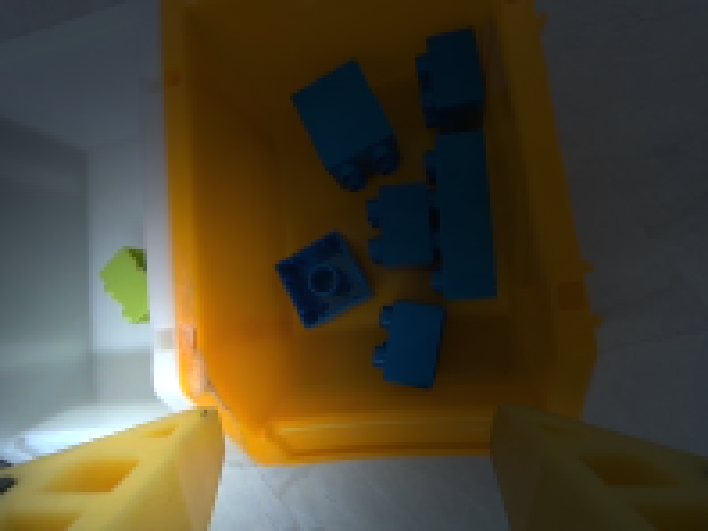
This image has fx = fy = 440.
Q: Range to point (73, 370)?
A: 0.220 m
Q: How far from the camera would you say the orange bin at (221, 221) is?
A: 0.158 m
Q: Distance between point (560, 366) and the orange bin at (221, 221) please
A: 0.119 m
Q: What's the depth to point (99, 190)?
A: 0.245 m
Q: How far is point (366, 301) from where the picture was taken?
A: 0.185 m
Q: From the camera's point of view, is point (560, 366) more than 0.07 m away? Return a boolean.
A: true
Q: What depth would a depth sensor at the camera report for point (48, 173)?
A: 0.220 m
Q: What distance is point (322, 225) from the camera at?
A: 0.210 m
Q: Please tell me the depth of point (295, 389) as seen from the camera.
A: 0.197 m
